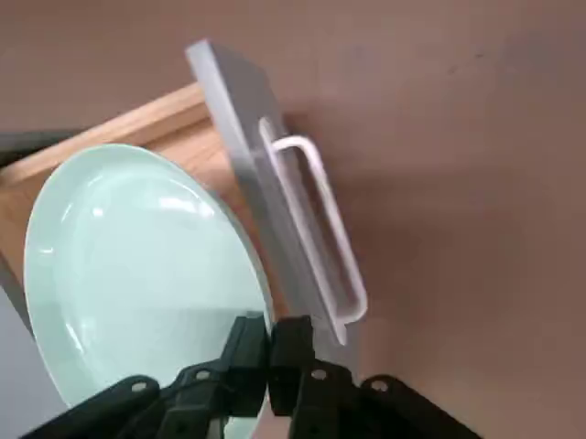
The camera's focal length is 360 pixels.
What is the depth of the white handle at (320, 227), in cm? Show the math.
True size ≈ 16.6 cm
Opposite edges: (287, 137), (355, 321)
Apparent size = √((355 - 287)² + (321 - 137)²) = 196 px
Distance from the camera = focal length × true size / apparent size = 360 × 16.6 / 196 = 30.5 cm
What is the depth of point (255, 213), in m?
0.25
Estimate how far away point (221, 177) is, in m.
0.37
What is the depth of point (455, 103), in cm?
47.2
